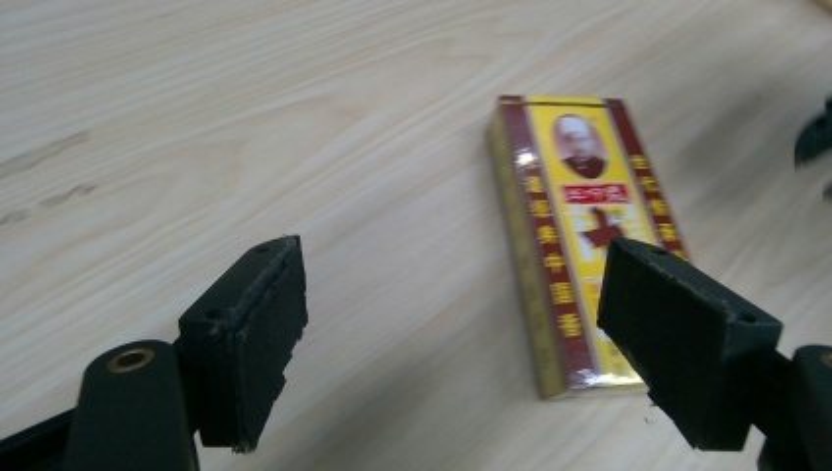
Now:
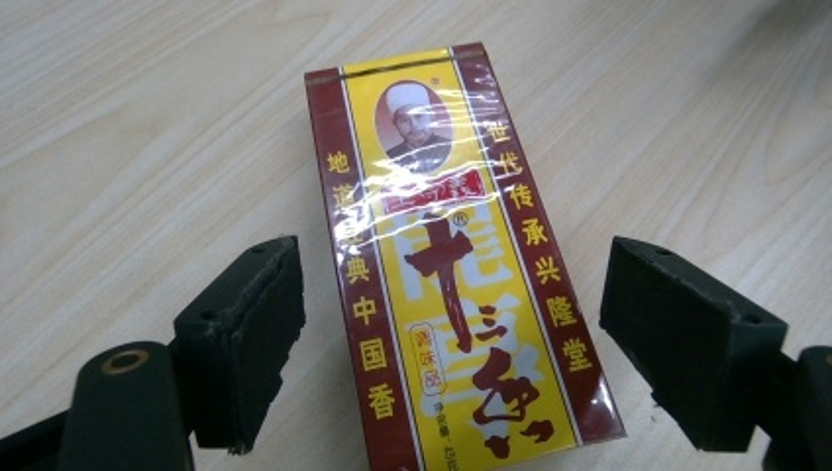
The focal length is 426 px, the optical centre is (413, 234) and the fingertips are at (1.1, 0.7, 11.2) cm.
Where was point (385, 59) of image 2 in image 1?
[558, 97]
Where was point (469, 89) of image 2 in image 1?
[619, 129]
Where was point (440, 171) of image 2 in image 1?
[600, 180]
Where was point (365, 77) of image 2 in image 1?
[543, 106]
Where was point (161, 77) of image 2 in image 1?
[362, 77]
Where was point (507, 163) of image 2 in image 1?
[646, 184]
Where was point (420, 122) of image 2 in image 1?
[584, 145]
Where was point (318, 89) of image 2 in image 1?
[508, 108]
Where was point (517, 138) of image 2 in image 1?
[652, 168]
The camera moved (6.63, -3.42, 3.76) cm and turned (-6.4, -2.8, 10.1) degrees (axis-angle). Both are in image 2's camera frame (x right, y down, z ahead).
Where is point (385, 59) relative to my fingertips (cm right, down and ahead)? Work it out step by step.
In image 1: (558, 97)
Lens distortion: small
Without the rotation = (558, 97) rotated by (6.4, 2.8, -10.1) degrees = (557, 12)
Shift in x = 557 − 385 = 172 px
Pixels from centre = 557 − 413 = 144 px
Depth = (focal length × move right − pixels from centre × move ahead) ÷ shift = (426 × 6.63 − 144 × 3.76) ÷ 172 = (2824.38 − 541.44) ÷ 172 = 2282.94 ÷ 172 = 13.3 cm
Right of the camera = (x − centre x) × depth ÷ focal length = (385 − 413) × 13.3 ÷ 426 = -0.9 cm
Down from the camera = (y − centre y) × depth ÷ focal length = (59 − 234) × 13.3 ÷ 426 = -5.5 cm
Offset = (right, down, depth) − fingertips = (-0.9, -5.5, 13.3) − (1.1, 0.7, 11.2) = (-2.0, -6.2, 2.1) cm
Between the fingers? no
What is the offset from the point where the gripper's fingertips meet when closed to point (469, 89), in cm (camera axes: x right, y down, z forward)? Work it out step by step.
In image 1: (619, 129)
Lens distortion: small
Without the rotation = (619, 129) rotated by (6.4, 2.8, -10.1) degrees = (627, 34)
Shift in x = 627 − 469 = 158 px
Pixels from centre = 627 − 413 = 214 px
Depth = (focal length × move right − pixels from centre × move ahead) ÷ shift = (426 × 6.63 − 214 × 3.76) ÷ 158 = (2824.38 − 804.64) ÷ 158 = 2019.74 ÷ 158 = 12.8 cm
Right of the camera = (x − centre x) × depth ÷ focal length = (469 − 413) × 12.8 ÷ 426 = 1.7 cm
Down from the camera = (y − centre y) × depth ÷ focal length = (89 − 234) × 12.8 ÷ 426 = -4.4 cm
Offset = (right, down, depth) − fingertips = (1.7, -4.4, 12.8) − (1.1, 0.7, 11.2) = (0.6, -5.1, 1.6) cm
Between the fingers? no
